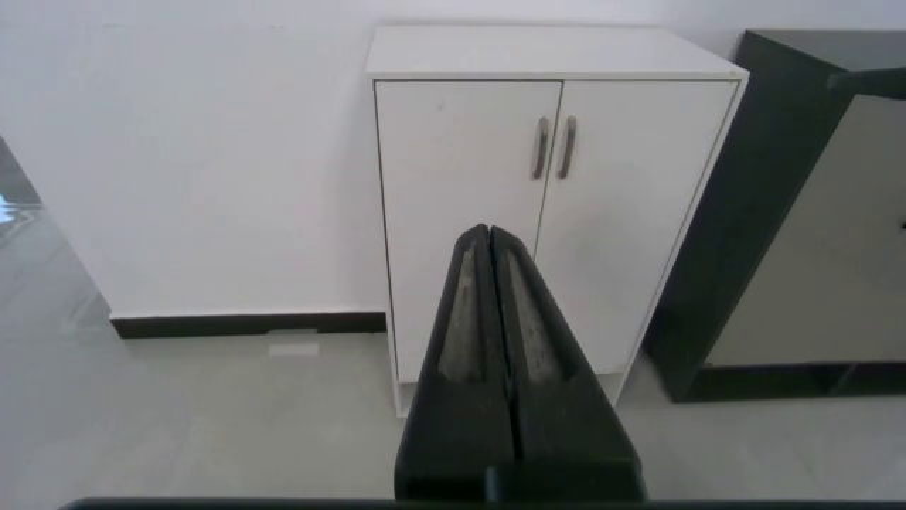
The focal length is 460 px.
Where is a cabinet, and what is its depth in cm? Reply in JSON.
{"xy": [552, 54], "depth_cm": 56.1}
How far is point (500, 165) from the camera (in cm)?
57.2
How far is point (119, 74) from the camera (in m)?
0.670
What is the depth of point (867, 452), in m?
0.860
